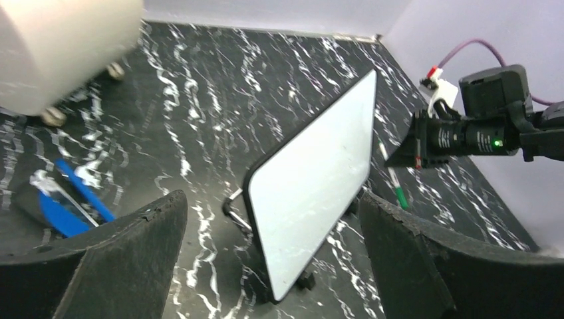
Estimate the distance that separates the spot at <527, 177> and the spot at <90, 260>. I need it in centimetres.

88.5 cm.

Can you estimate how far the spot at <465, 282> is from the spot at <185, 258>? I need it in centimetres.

35.4 cm.

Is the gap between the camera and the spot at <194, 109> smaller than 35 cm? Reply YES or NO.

NO.

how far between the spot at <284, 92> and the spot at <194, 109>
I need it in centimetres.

20.6 cm.

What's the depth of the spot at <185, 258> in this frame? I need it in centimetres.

36.6 cm.

